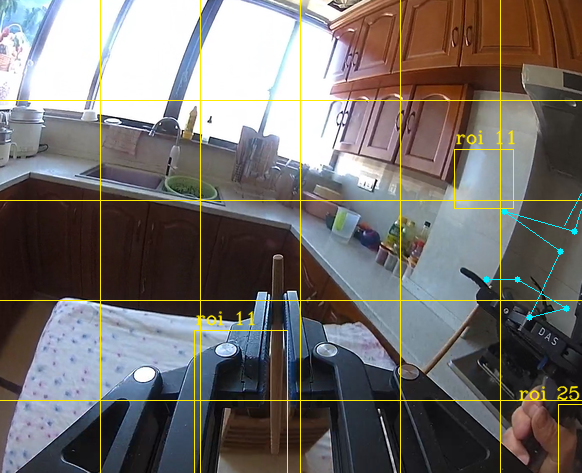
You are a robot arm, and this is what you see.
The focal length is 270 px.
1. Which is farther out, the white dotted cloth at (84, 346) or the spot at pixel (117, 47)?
spot at pixel (117, 47)
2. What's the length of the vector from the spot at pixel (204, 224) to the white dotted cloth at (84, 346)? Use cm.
92.4
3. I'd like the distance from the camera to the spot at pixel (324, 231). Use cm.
145.2
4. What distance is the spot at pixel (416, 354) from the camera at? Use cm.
58.1
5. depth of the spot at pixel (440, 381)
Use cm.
48.6
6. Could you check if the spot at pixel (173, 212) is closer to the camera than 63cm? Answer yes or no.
No
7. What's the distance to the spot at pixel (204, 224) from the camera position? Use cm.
122.3
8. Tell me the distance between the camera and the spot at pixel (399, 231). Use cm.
129.9
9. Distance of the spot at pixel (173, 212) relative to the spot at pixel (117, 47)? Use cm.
140.8
